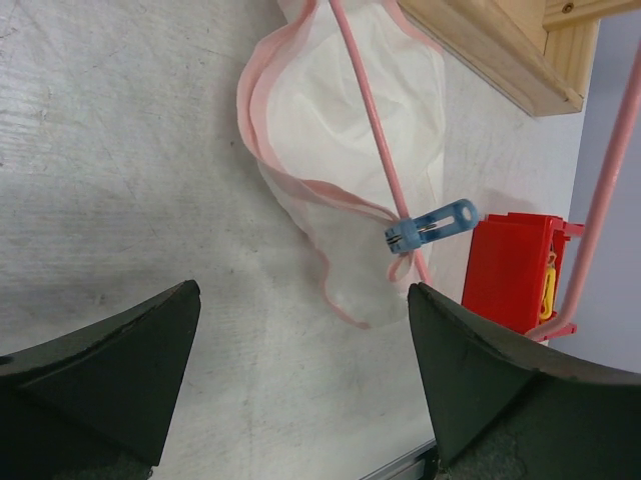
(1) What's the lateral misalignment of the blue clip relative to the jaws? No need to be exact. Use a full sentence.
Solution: I need to move sideways to line up with the blue clip, and the move is 4 centimeters right.
